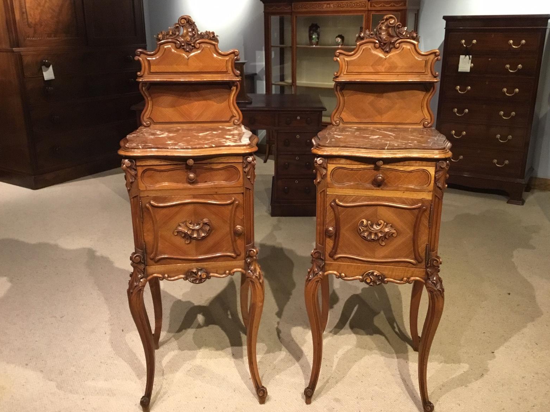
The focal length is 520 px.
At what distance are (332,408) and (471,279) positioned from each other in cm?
145

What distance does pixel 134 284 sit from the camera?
6.50ft

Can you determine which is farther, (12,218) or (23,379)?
(12,218)

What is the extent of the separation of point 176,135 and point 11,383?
1.30m

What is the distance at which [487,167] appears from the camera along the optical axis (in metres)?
4.50

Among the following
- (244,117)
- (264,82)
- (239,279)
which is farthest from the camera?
(264,82)

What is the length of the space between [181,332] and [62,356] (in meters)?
0.55

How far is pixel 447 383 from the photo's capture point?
224 cm

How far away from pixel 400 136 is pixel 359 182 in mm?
292

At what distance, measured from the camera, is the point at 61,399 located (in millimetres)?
2163

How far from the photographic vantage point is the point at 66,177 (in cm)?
519

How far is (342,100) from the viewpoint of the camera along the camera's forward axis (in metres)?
2.29

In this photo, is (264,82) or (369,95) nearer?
(369,95)

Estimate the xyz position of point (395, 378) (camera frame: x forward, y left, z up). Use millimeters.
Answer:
(2272, -526, -752)

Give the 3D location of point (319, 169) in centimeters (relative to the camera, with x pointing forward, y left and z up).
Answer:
(188, -16, 13)

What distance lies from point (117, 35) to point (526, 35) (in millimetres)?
3913

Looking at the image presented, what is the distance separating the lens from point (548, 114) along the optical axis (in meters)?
4.63

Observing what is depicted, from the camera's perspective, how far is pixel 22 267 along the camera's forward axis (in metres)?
3.33

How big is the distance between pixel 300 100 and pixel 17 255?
2406 mm

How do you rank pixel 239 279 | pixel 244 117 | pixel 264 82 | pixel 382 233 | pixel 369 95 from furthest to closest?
pixel 264 82, pixel 244 117, pixel 239 279, pixel 369 95, pixel 382 233

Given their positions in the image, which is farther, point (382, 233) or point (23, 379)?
point (23, 379)

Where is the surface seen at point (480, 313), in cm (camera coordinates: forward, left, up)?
(276, -109, -57)

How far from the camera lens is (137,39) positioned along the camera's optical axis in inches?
225
